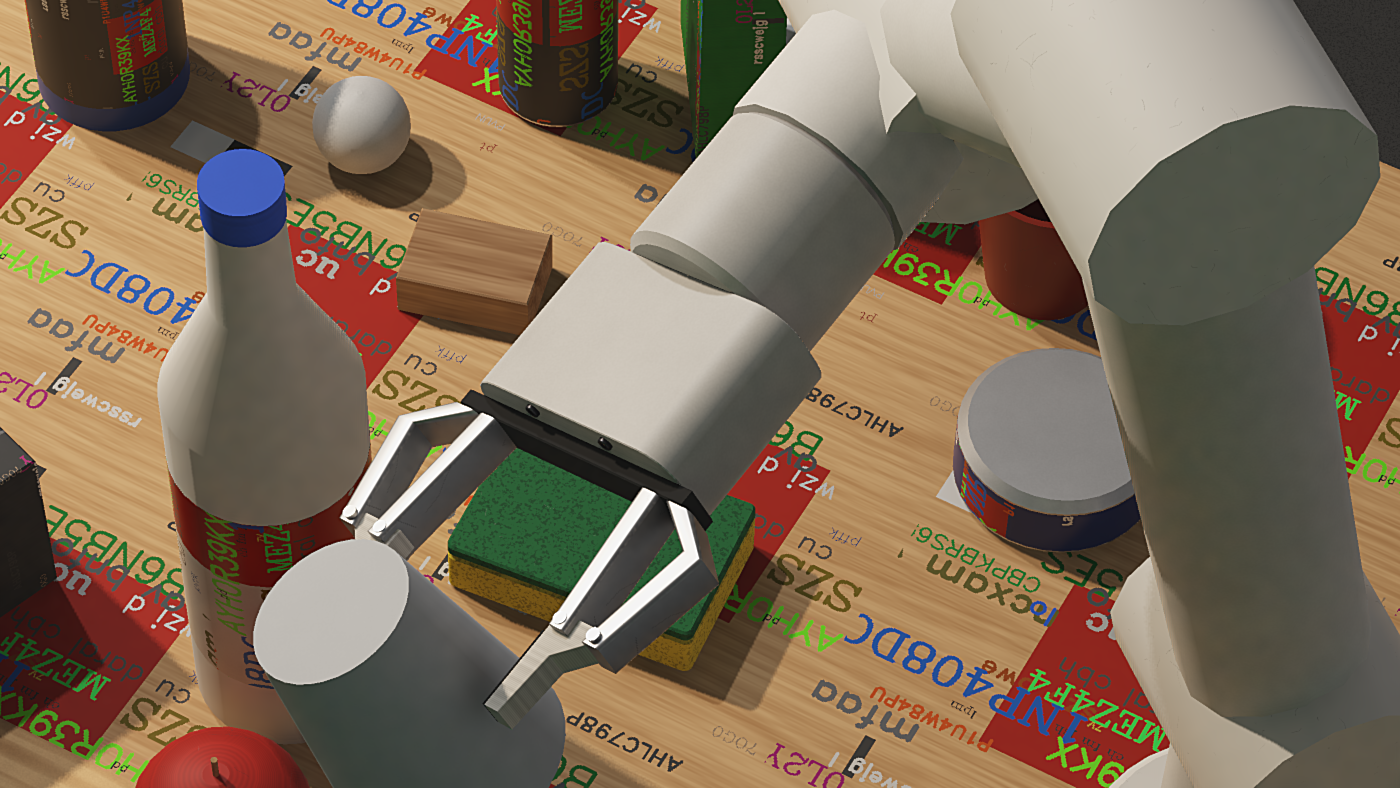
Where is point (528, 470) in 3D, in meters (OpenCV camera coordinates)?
(-0.070, 0.031, 1.696)

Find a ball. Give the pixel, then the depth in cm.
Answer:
[361, 125], 179.3 cm

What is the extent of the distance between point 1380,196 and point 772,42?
28.3 centimetres

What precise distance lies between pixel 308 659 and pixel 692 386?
143mm

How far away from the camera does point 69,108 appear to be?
72.10 inches

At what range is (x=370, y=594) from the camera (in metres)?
1.24

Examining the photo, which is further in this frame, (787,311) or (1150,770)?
(1150,770)

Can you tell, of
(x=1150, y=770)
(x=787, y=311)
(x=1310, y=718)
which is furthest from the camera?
(x=1150, y=770)

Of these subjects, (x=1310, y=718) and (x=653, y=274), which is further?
(x=1310, y=718)

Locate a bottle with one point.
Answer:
(254,434)

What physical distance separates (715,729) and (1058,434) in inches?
7.43

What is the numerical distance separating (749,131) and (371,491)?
0.16 m

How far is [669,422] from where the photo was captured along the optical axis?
126.0 cm

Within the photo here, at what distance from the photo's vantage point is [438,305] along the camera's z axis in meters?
1.77

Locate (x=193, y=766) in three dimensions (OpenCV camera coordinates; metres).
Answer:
(-0.190, 0.140, 1.566)

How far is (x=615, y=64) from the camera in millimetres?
1834

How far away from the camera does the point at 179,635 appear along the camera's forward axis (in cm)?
167.9

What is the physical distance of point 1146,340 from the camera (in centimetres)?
123.5

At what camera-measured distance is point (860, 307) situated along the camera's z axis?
178.7cm
